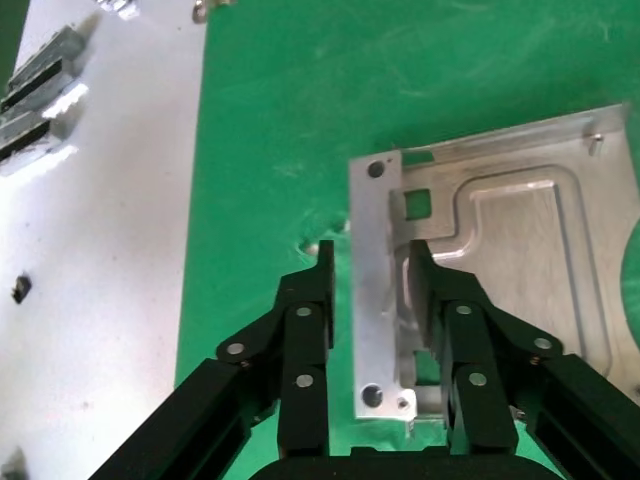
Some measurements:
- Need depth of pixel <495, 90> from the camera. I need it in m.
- Looks like 0.192 metres.
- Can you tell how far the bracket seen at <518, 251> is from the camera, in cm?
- Looks like 17.0 centimetres.
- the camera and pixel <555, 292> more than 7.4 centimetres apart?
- Yes.
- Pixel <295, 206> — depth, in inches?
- Its depth is about 8.8 inches.
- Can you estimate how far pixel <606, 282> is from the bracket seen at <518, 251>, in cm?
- The distance is about 3.3 centimetres.
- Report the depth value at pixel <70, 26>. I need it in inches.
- 22.1 inches or so.
